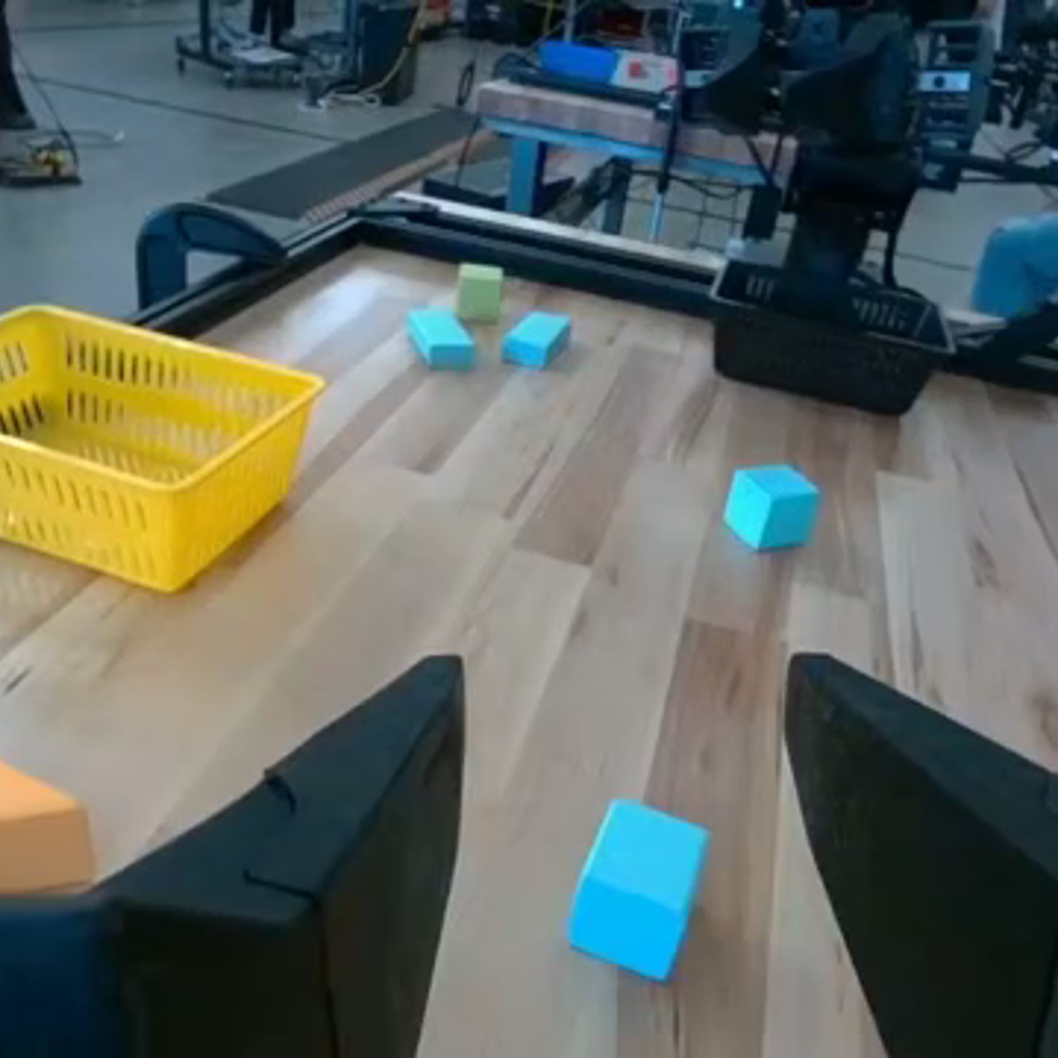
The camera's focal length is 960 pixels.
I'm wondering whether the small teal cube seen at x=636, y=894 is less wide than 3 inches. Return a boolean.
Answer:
true
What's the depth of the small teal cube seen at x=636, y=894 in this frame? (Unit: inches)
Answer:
9.8
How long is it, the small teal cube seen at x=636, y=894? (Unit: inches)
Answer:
1.6
